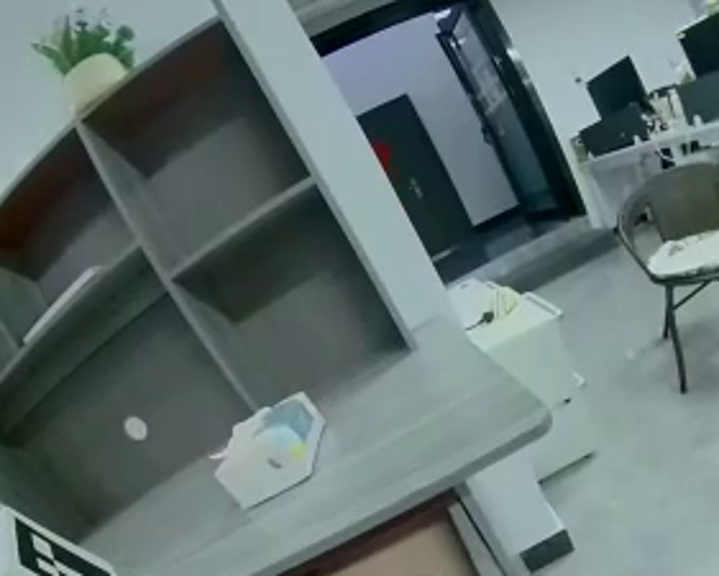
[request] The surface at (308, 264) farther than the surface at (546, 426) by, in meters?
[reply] 0.432 meters
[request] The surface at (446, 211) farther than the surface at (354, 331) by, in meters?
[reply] 3.361 meters
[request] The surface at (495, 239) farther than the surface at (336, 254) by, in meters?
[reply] 3.038 meters
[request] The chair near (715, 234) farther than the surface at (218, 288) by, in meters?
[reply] 0.386 meters
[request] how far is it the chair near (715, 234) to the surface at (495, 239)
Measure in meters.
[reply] 2.663 meters
